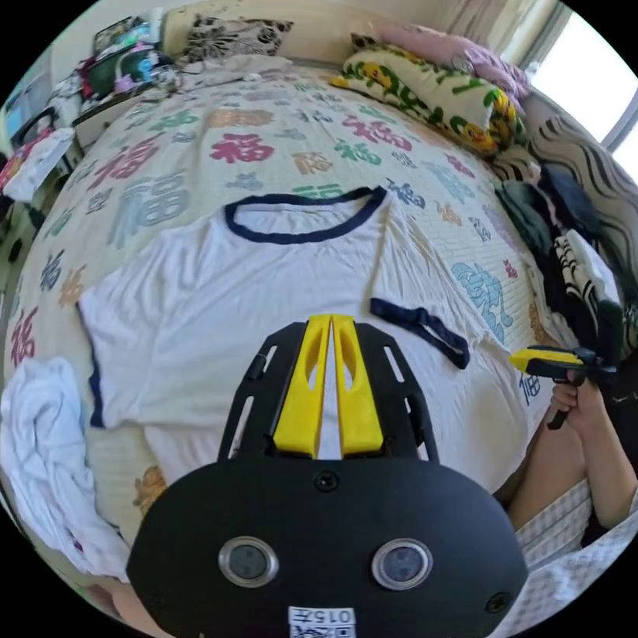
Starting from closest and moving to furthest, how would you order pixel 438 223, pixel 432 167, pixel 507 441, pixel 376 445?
pixel 376 445
pixel 507 441
pixel 438 223
pixel 432 167

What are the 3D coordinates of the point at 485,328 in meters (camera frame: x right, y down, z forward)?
(0.369, 0.025, 0.393)

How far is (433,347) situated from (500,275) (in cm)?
38.2

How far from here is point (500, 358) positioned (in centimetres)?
37.5

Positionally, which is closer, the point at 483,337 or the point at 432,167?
the point at 483,337

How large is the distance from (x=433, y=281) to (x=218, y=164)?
0.594m

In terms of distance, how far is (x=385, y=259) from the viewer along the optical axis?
404 millimetres

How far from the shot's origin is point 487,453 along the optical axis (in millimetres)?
302

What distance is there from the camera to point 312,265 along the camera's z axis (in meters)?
0.373

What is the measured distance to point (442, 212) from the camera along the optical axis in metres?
0.510

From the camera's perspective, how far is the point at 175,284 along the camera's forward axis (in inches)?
12.57

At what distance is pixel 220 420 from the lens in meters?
0.270

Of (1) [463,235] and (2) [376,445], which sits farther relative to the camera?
(1) [463,235]

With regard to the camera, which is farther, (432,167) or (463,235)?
(432,167)

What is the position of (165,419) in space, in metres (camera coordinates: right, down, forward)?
(-0.227, 0.148, 0.254)

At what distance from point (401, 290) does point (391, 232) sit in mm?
144

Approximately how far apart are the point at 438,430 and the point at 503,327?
0.321m

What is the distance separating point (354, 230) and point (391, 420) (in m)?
0.415

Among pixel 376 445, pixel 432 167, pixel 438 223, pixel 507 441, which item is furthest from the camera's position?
pixel 432 167

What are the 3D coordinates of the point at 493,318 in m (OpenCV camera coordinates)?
(0.415, 0.003, 0.413)

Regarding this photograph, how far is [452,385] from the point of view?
33.5cm

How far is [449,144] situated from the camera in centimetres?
85.4

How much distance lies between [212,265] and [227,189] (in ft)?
0.689
